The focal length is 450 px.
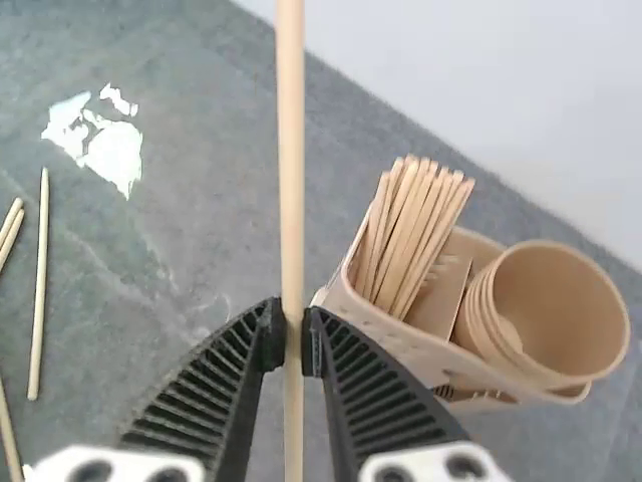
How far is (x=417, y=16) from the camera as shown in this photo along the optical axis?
1.352 ft

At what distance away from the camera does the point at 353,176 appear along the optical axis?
0.459 meters

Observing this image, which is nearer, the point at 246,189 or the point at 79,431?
the point at 79,431

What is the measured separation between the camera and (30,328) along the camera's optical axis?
0.344 meters

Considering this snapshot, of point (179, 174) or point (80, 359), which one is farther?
point (179, 174)

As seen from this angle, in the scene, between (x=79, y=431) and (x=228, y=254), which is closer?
(x=79, y=431)

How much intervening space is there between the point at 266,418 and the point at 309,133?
0.908 ft

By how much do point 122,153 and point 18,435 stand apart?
24.2cm

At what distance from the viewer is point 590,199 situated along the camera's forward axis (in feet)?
1.456

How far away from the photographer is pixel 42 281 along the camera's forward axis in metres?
0.358

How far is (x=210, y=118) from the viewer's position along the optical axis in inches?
18.02

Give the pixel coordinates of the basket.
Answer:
(442,356)

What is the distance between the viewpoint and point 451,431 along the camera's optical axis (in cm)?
8.4

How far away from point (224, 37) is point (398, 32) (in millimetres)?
197

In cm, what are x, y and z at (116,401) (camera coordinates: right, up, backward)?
(-14.4, -12.0, -33.3)

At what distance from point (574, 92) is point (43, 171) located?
45.9cm

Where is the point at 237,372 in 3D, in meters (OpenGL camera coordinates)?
(-0.017, -0.030, -0.101)

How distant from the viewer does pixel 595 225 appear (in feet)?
1.516
